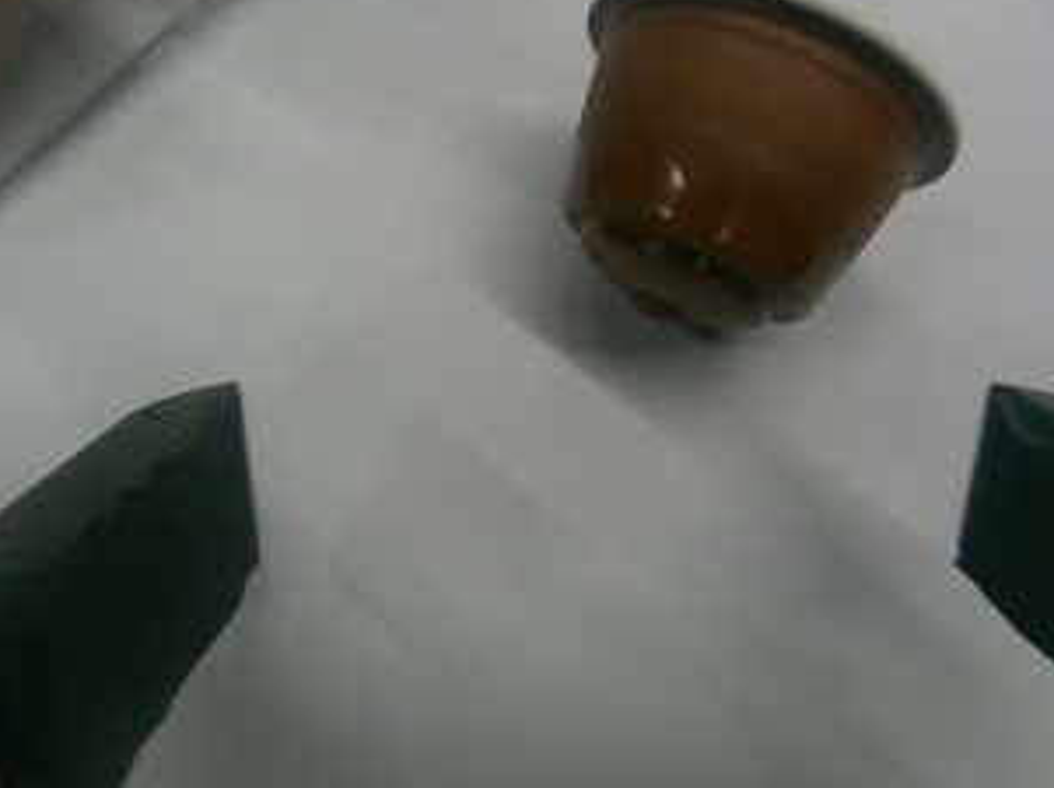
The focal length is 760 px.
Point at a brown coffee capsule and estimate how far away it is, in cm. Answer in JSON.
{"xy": [765, 131], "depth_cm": 8.9}
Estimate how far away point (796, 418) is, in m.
0.122
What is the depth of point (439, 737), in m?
0.105
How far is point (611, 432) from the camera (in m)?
0.120
